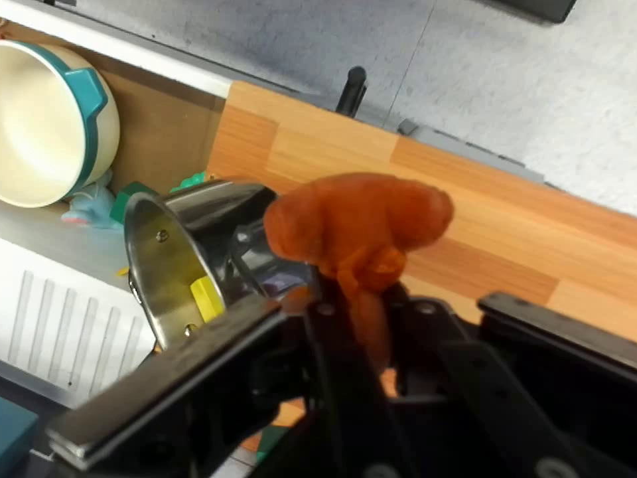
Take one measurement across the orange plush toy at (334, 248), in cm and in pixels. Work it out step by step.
Real span ≈ 4.5 cm
Opposite edges: (263, 218), (400, 277)
Span in pixels = sqrt((400 - 263)^2 + (277 - 218)^2) = 149 px
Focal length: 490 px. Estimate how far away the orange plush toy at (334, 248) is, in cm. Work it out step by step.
Depth = focal length * real span / span in pixels = 490 * 4.5 / 149 = 14.8 cm
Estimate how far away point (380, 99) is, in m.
0.880
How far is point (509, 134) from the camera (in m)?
0.851
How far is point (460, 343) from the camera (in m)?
0.105
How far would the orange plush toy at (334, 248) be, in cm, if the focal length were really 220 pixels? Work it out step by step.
Depth = focal length * real span / span in pixels = 220 * 4.5 / 149 = 6.6 cm
